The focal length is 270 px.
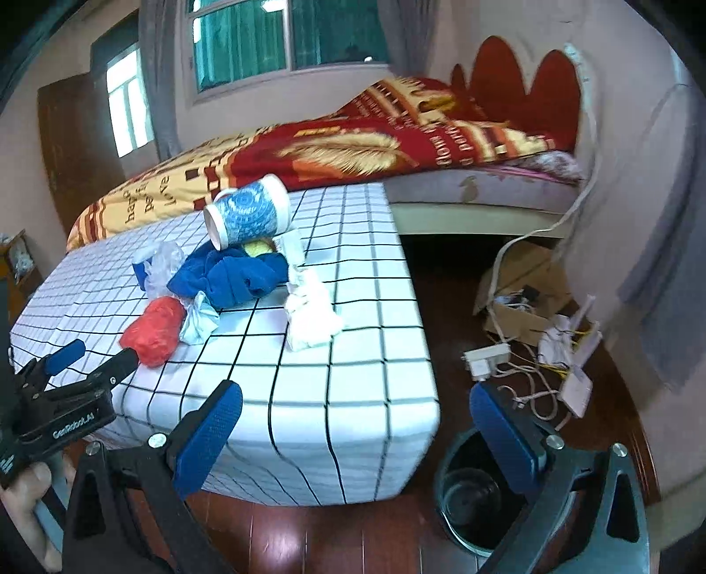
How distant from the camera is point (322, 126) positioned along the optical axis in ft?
2.808

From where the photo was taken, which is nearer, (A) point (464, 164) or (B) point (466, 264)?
(A) point (464, 164)

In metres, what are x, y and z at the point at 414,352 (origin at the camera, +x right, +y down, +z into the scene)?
(0.050, 0.041, 0.227)

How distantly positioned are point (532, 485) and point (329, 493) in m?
0.354

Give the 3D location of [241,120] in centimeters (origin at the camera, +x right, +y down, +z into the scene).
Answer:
(-87.5, -140.0, 157.7)

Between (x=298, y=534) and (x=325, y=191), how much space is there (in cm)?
75.4

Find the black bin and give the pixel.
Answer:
[468,499]

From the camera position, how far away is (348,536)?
411 mm

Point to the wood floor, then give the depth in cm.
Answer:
[441, 309], 88.4 cm

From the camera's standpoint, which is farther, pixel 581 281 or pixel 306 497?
pixel 581 281

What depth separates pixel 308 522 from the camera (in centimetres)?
43.5

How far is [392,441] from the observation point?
196 mm

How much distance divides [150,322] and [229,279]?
0.311ft

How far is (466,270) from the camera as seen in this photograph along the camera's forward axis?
103.6 cm

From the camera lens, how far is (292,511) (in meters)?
0.452

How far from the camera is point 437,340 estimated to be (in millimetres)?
789

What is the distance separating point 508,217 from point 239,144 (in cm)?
99.4

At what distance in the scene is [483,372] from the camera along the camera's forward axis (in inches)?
25.25

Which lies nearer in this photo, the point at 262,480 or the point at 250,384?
the point at 250,384
